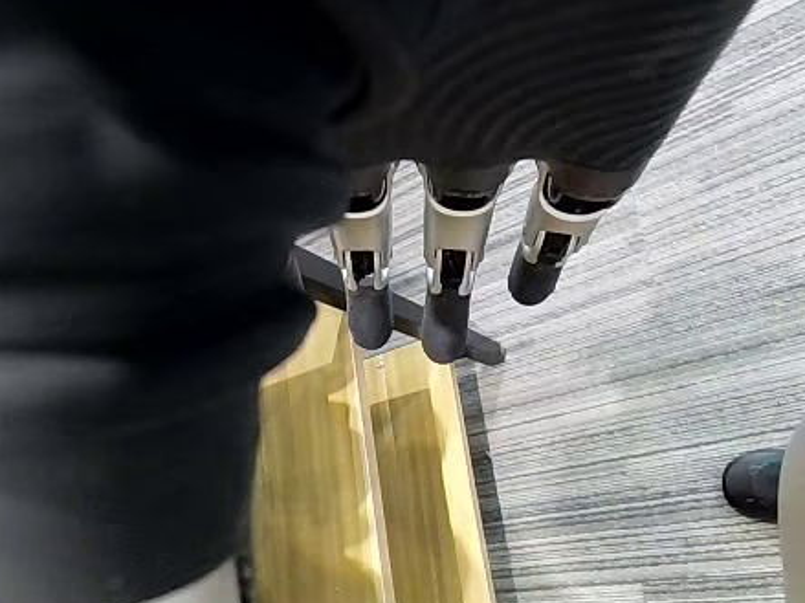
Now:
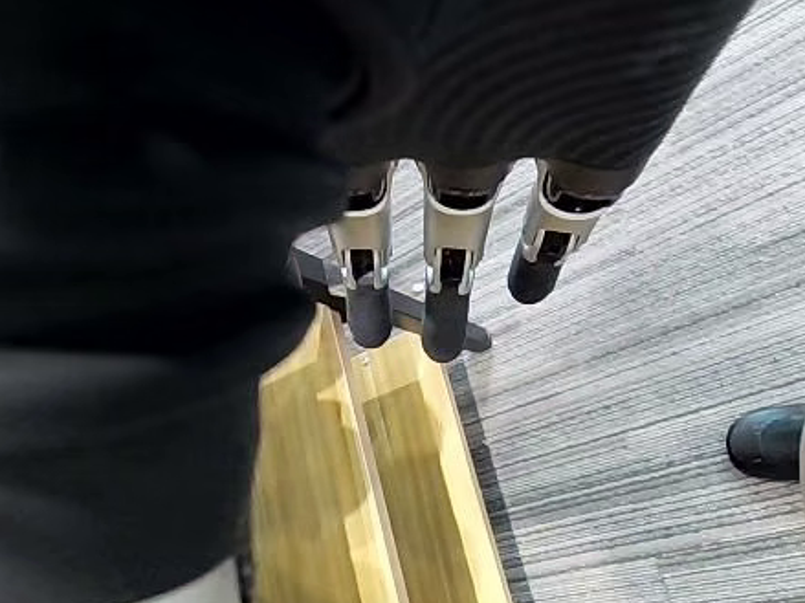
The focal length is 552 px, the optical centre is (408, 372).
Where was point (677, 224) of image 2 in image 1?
[696, 261]
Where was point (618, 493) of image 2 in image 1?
[613, 518]
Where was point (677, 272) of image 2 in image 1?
[692, 307]
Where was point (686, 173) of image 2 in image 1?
[711, 211]
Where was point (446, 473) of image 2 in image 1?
[446, 481]
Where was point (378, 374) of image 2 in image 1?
[391, 379]
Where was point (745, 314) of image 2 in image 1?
[754, 355]
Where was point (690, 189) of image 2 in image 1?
[713, 227]
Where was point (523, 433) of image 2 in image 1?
[526, 449]
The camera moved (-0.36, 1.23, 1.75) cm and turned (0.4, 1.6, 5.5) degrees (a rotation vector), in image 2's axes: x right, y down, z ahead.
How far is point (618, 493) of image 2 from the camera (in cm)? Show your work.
Match in image 1: (613, 518)
Lens distortion: small
Corrected for the turn = (613, 518) rotated by (-0.4, -1.6, -5.5) degrees = (609, 501)
Shift in x = 609 − 618 = -9 px, too small to triangulate
Depth ≈ 56.5 cm
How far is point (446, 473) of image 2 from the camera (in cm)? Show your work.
Match in image 1: (446, 481)
Lens distortion: small
Corrected for the turn = (446, 481) rotated by (-0.4, -1.6, -5.5) degrees = (441, 481)
Shift in y = 481 − 473 = 8 px, too small to triangulate
Depth ≈ 56.0 cm
